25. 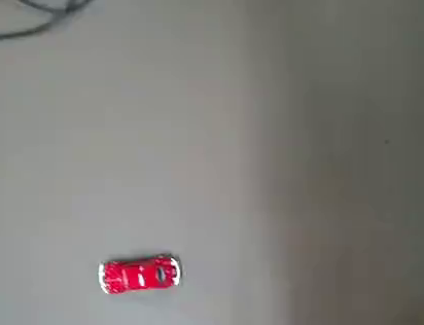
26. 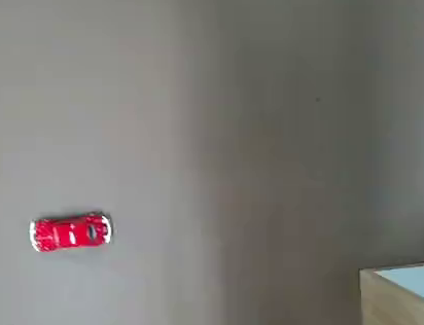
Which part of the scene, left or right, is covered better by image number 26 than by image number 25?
right

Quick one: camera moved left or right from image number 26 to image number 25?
left

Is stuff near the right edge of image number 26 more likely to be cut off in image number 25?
yes

